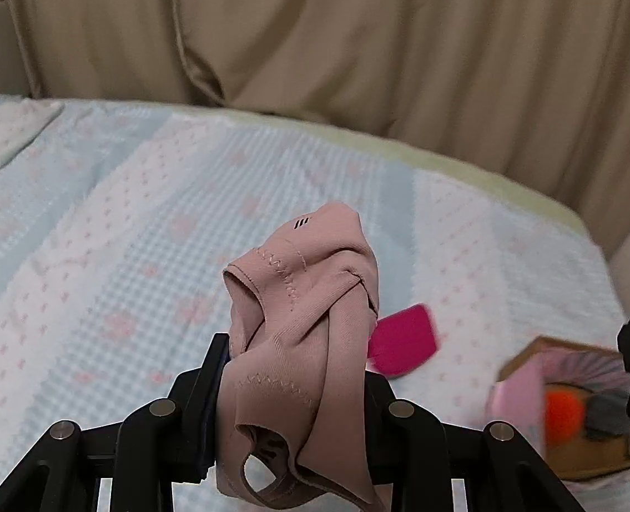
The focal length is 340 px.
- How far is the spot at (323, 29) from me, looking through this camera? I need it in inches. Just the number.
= 27.2
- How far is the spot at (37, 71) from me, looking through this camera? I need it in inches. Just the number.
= 31.0
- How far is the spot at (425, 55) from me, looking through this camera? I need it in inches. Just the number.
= 28.2
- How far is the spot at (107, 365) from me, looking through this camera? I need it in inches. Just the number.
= 14.0
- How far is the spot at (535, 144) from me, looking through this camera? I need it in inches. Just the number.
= 30.4
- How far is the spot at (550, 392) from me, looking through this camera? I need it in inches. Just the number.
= 14.2
